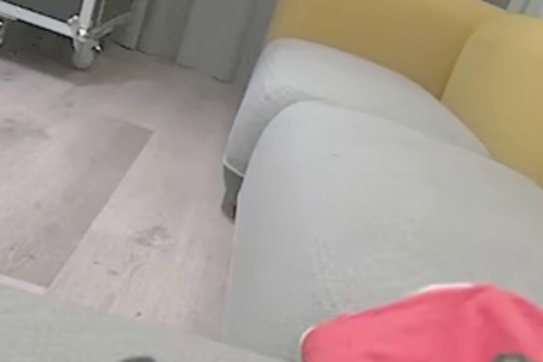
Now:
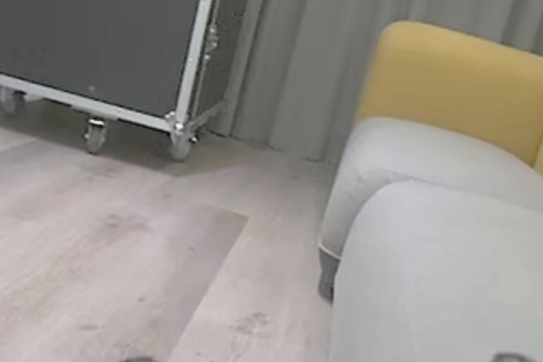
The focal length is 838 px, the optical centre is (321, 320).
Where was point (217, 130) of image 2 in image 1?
[123, 41]
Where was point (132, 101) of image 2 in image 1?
[32, 2]
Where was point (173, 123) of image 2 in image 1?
[76, 29]
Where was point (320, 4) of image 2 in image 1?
out of view
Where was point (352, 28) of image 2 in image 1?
out of view
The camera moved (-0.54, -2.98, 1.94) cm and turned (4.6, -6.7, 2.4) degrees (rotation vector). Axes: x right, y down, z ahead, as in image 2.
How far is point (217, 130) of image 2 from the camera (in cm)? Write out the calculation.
In image 1: (123, 41)
Lens distortion: small
Corrected for the turn = (123, 41) rotated by (-4.6, 6.7, -2.4) degrees = (218, 125)
Shift in y = 125 - 130 = -5 px, too small to triangulate
Estimated depth ≈ 358.2 cm
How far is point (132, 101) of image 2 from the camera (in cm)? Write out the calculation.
In image 1: (32, 2)
Lens distortion: small
Corrected for the turn = (32, 2) rotated by (-4.6, 6.7, -2.4) degrees = (133, 95)
Shift in y = 95 - 101 = -6 px, too small to triangulate
Estimated depth ≈ 251.0 cm
